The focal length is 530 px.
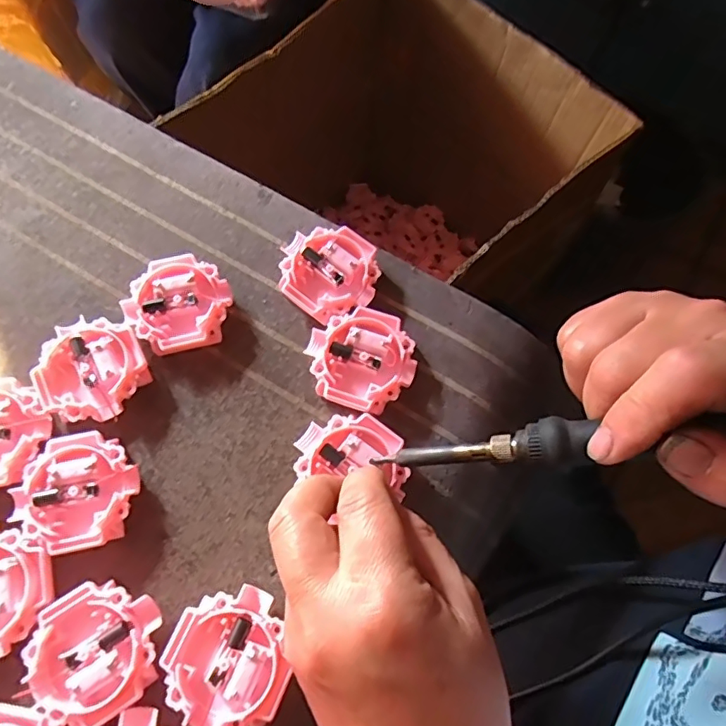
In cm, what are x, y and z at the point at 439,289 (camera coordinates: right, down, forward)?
(4.3, -4.2, 30.2)

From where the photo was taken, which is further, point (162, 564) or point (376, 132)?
point (376, 132)

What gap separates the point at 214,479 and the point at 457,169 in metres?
0.675

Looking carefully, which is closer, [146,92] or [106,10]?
[106,10]

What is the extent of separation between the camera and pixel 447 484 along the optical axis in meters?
0.266

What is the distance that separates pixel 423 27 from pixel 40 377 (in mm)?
647

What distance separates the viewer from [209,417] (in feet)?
0.897

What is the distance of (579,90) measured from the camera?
591 mm

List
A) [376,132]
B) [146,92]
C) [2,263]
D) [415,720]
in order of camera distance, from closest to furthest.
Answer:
1. [415,720]
2. [2,263]
3. [146,92]
4. [376,132]

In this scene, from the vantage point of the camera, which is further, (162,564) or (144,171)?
(144,171)

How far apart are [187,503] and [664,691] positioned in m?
0.251

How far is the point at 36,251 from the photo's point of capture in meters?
0.304

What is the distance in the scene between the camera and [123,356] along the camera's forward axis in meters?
0.269

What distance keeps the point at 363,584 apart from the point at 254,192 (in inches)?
9.28

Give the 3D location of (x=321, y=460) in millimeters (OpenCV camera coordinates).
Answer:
(-20, 46, 254)

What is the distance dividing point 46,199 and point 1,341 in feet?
0.301

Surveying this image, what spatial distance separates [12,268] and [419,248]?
68.7 cm

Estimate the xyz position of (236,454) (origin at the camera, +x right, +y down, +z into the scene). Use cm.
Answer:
(-6.3, 4.6, 26.7)

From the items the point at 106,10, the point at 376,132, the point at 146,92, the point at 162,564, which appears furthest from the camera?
the point at 376,132

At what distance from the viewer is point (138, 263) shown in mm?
303

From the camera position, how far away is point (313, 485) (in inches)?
8.74

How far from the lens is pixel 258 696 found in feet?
0.720

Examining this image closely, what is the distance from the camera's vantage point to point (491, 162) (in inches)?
29.83
